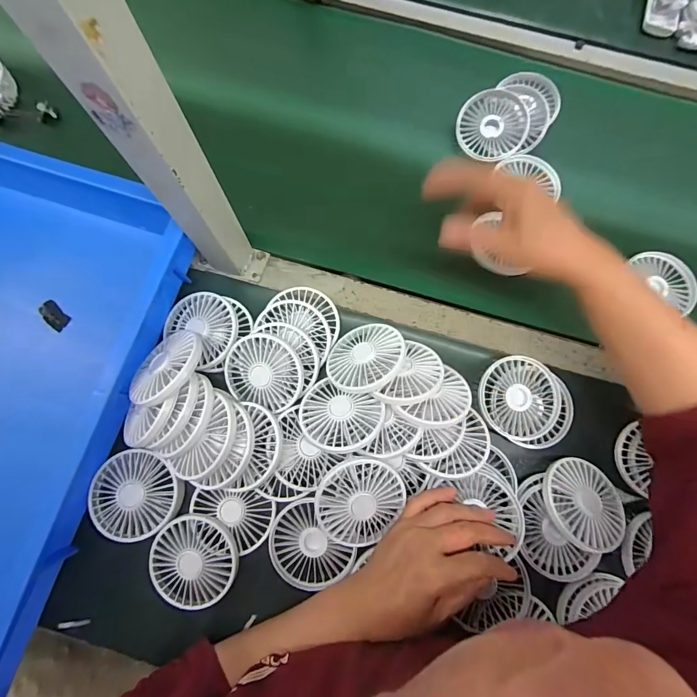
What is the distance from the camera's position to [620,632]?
271 millimetres

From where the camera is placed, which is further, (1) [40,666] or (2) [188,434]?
(1) [40,666]

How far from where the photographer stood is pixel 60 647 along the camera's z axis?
0.77 metres

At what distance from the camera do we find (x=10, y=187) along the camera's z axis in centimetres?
42.9

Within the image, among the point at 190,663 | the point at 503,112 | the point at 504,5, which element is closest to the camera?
the point at 190,663

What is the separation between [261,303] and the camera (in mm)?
434

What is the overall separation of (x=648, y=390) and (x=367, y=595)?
0.30 m

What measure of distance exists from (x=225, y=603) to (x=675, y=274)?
63.3cm

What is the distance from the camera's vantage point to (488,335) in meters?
0.43

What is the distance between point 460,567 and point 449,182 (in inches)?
12.88

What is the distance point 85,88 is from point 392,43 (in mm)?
534

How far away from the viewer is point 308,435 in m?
0.37

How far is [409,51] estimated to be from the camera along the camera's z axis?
57.8cm

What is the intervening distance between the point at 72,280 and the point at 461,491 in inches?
19.88

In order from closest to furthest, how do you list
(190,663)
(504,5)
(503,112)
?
(190,663) < (503,112) < (504,5)

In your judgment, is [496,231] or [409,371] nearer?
[496,231]

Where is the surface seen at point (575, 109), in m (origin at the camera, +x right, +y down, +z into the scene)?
(0.352, -0.371, 0.574)

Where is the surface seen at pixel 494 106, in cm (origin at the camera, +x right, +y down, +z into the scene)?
(19.0, -31.4, 47.9)

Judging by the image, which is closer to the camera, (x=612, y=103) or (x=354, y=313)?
(x=354, y=313)

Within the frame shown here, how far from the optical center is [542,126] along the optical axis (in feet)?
1.57

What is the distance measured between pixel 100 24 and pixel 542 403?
46.5cm

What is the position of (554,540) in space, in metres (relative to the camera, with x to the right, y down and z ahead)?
(0.208, 0.194, 0.372)

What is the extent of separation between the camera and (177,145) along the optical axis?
263mm
